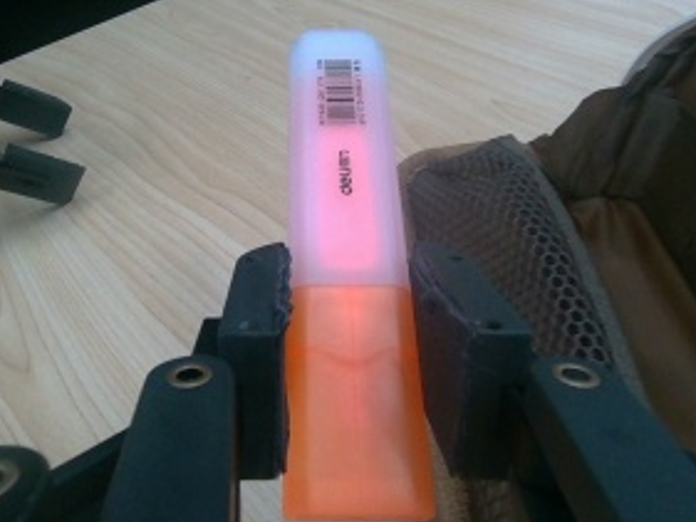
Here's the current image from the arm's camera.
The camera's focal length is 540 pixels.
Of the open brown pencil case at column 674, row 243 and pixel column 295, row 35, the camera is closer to the open brown pencil case at column 674, row 243.
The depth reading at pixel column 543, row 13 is 16.3 inches.
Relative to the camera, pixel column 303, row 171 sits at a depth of 4.4 inches.
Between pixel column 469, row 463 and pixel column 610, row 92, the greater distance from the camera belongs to pixel column 610, row 92.
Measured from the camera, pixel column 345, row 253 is 3.8 inches away.
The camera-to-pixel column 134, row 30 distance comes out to 17.1 inches.
